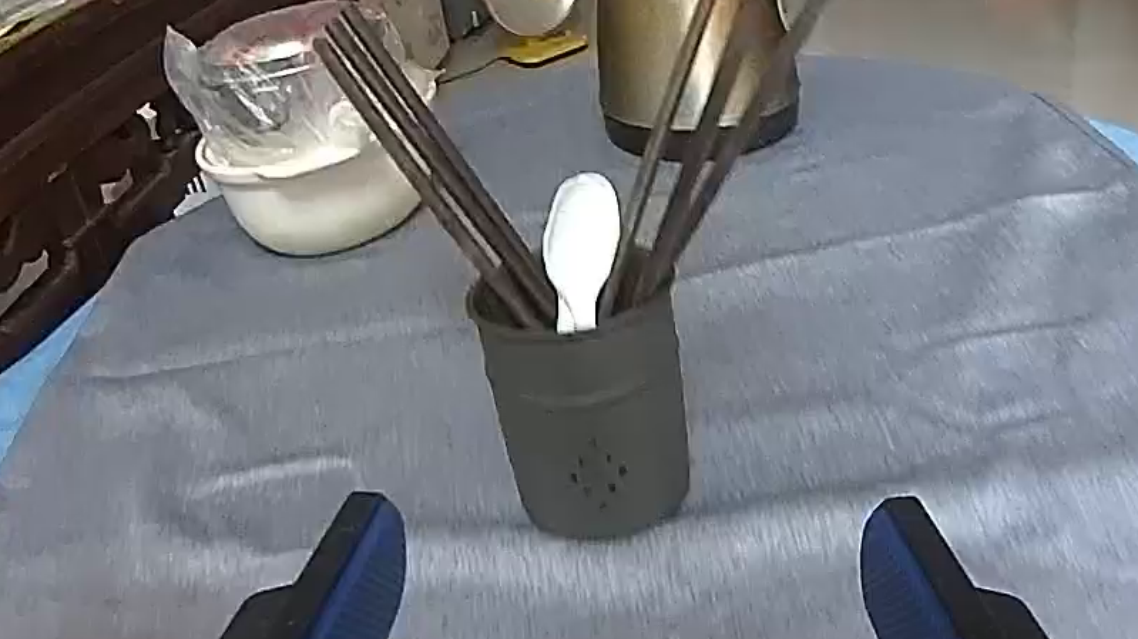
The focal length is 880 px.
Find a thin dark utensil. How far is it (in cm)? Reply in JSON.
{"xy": [701, 199], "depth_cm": 29.5}
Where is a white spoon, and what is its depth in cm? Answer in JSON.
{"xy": [583, 218], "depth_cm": 35.0}
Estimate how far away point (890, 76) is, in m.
0.747
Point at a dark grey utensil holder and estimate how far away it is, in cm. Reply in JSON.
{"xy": [591, 404], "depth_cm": 31.9}
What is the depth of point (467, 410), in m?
0.435
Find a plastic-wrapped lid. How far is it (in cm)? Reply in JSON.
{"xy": [258, 90], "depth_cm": 52.0}
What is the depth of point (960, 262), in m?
0.490
